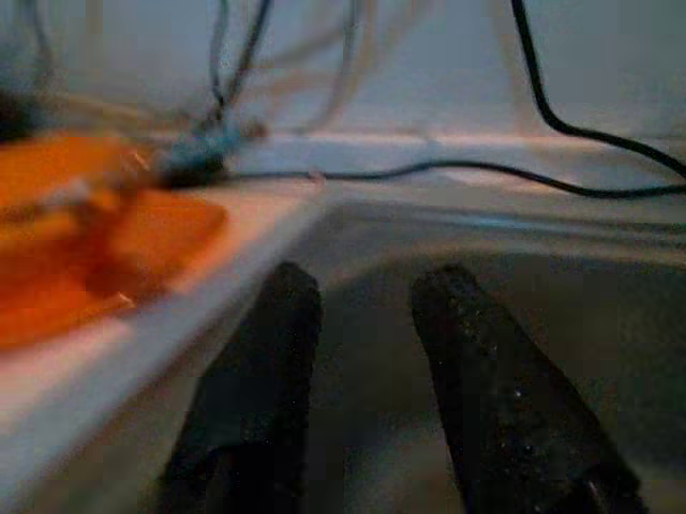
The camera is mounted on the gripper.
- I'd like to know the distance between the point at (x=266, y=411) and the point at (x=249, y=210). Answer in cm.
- around 29.0cm
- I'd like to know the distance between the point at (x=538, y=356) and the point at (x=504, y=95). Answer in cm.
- around 27.0cm
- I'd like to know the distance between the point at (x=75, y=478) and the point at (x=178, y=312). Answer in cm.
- around 9.3cm
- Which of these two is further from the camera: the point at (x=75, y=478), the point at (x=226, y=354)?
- the point at (x=75, y=478)
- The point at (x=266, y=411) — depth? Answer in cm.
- around 6.1cm
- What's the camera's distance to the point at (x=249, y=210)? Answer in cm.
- around 34.0cm
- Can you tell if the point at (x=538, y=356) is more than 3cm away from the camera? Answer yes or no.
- yes
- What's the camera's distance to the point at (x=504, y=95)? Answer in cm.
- around 29.6cm
